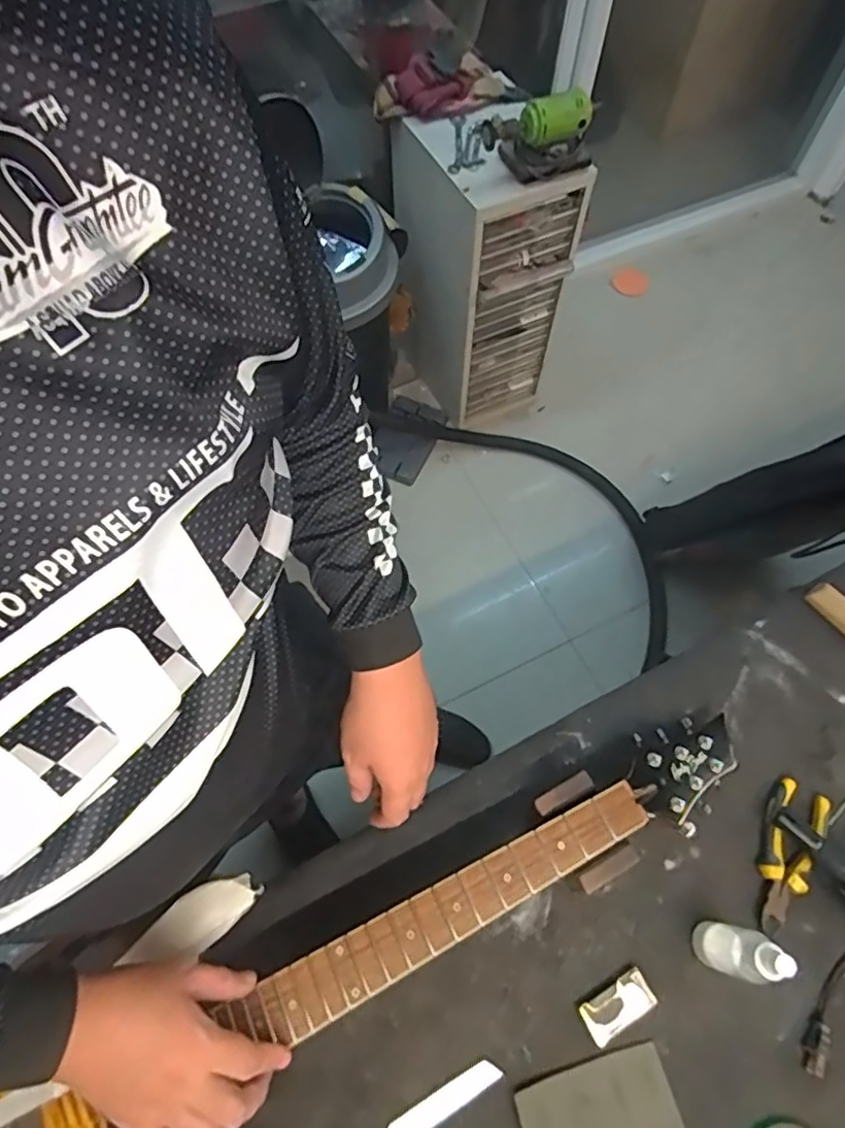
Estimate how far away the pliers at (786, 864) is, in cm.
62.9
